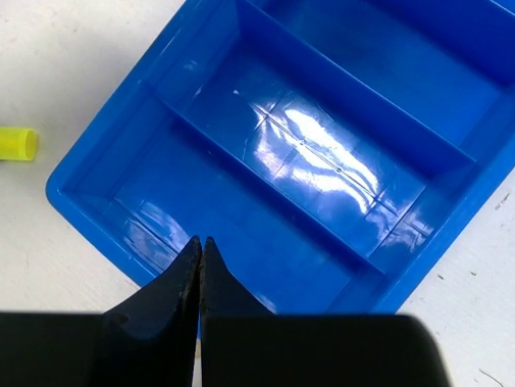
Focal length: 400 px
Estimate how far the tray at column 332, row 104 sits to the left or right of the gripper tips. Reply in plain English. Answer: Just about 3.5in right.
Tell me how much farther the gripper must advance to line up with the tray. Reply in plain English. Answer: Approximately 6.3in.
